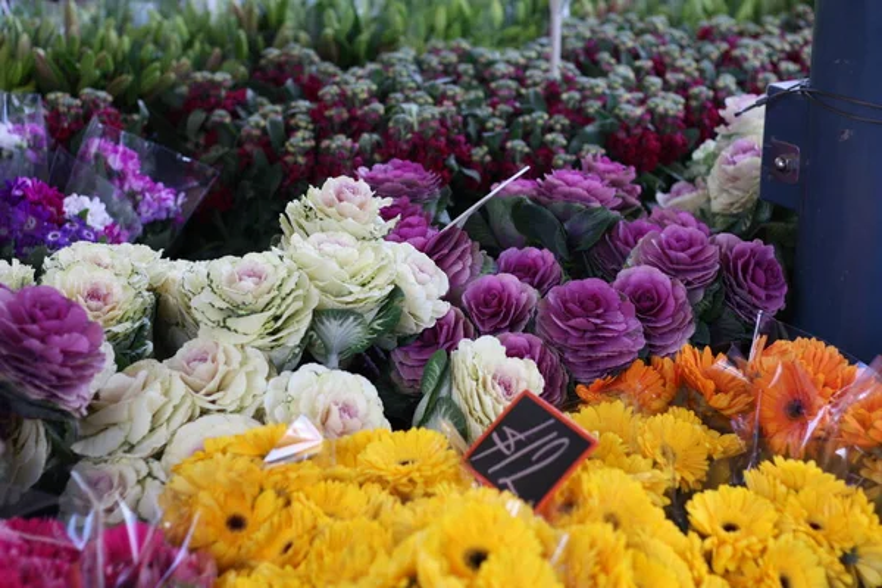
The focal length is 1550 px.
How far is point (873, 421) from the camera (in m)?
1.380
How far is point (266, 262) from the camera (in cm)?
146.0
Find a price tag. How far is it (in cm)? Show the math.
Position in the image: (529, 450)
Endpoints: (469, 468), (590, 435)
Size in the image = √((590 − 469)² + (468 − 435)²) = 125 px
Real size ≈ 10.2 cm
Depth = focal length × real size ÷ size in the image = 1550 × 10.2 ÷ 125 = 126.5 cm
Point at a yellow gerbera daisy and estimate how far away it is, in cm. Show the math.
Position in the image: (477, 538)
Endpoints: (421, 547), (531, 529)
Size in the image = √((531 − 421)² + (547 − 529)²) = 111 px
Real size ≈ 8.0 cm
Depth = focal length × real size ÷ size in the image = 1550 × 8.0 ÷ 111 = 111.7 cm
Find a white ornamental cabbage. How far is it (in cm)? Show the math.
Position in the image: (253, 302)
Endpoints: (184, 284), (312, 316)
Size in the image = √((312 − 184)² + (316 − 284)²) = 132 px
Real size ≈ 12.4 cm
Depth = focal length × real size ÷ size in the image = 1550 × 12.4 ÷ 132 = 145.6 cm
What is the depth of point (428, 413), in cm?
150.4
